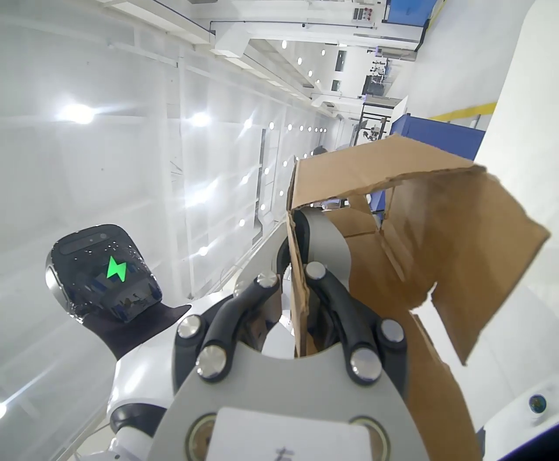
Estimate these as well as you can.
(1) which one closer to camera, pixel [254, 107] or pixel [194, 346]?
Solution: Pixel [194, 346].
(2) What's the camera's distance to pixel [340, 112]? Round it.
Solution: About 24 feet.
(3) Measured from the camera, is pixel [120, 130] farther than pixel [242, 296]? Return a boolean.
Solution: True
